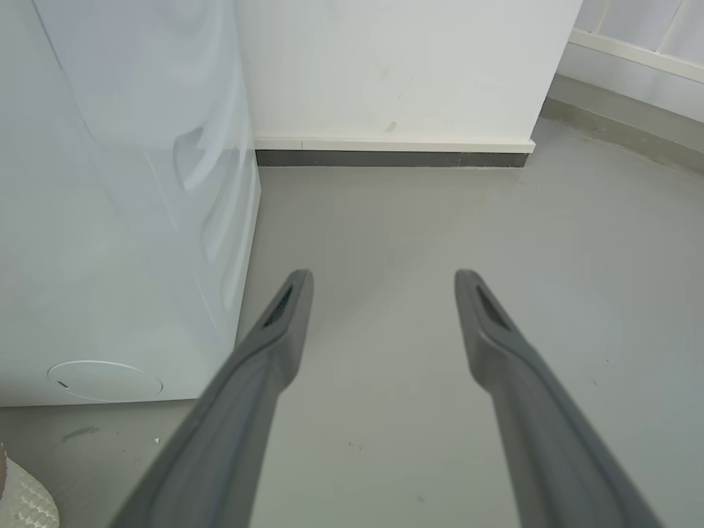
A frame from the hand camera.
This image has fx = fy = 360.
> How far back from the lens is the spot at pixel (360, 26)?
~70.3 cm
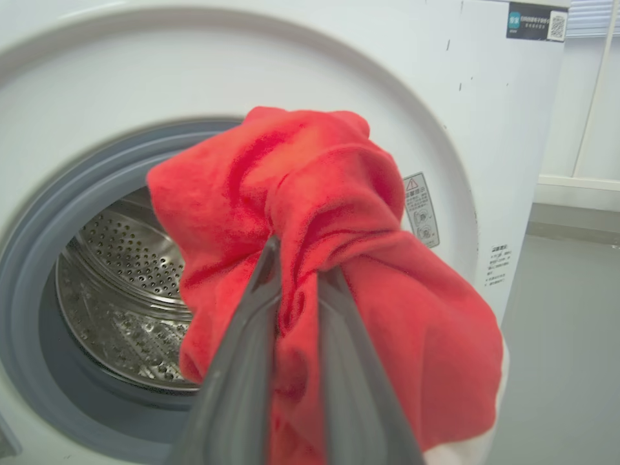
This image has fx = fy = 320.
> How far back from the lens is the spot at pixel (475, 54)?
~22.8 cm
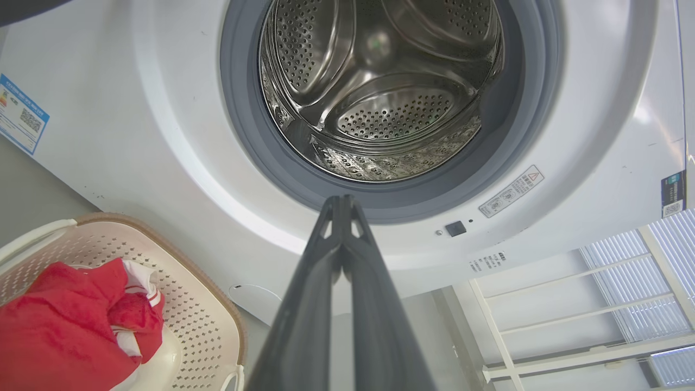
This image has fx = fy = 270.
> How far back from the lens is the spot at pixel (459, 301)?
~169.5 cm
